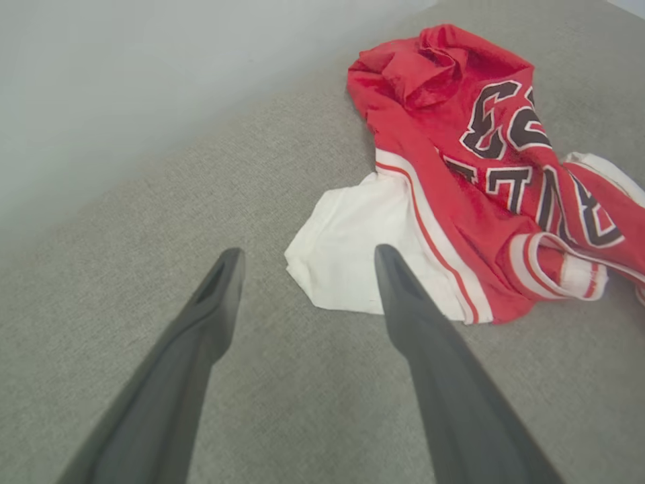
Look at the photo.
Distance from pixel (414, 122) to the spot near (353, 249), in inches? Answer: 4.7
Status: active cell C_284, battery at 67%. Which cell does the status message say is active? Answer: Cell C_284
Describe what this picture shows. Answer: Two dark gripper fingers reach over a plain grey surface toward a crumpled red jersey with black, white-outlined lettering, with white cloth beside it.
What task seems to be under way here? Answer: The gripper seems to be about to handle or fold a piece of clothing.
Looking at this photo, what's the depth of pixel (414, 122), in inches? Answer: 10.4
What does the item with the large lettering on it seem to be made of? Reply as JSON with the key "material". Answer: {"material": "fabric"}
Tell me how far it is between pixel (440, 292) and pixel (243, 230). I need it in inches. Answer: 5.8
